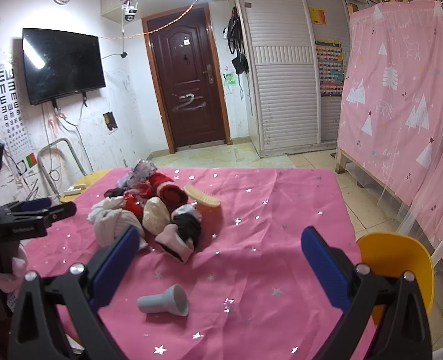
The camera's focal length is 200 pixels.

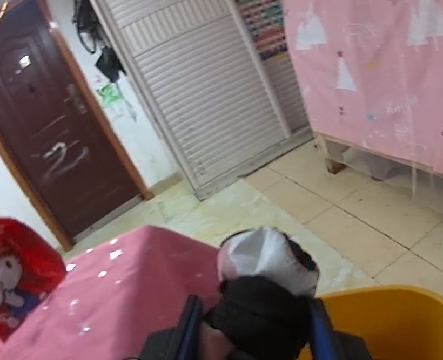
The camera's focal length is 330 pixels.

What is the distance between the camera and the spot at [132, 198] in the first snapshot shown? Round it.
Approx. 0.3 m
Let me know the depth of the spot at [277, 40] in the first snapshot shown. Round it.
Approx. 1.5 m
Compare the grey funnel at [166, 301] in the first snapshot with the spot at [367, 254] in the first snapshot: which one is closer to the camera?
The grey funnel at [166, 301] in the first snapshot
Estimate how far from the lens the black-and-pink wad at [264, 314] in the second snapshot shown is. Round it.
Approx. 0.1 m
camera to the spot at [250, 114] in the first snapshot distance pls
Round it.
Approx. 2.2 m
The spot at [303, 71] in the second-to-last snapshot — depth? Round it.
Approx. 1.7 m
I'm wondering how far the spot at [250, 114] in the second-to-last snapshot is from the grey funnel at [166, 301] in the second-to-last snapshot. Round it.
Approx. 2.3 m
